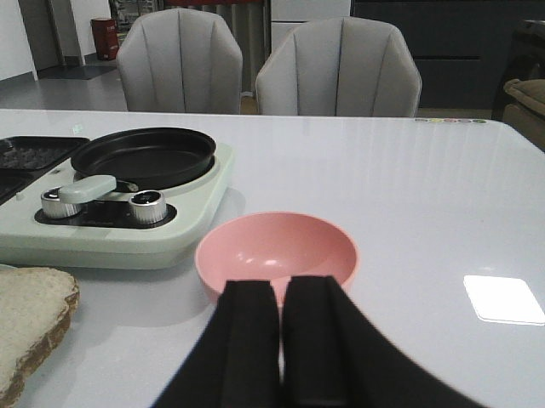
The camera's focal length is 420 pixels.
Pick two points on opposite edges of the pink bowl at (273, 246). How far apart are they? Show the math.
Actual size ≈ 13.0 cm
Edge pixels: (195, 259), (358, 259)
Size in pixels = 358 − 195 = 163 px
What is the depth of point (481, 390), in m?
0.289
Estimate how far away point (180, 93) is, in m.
1.769
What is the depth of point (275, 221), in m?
0.398
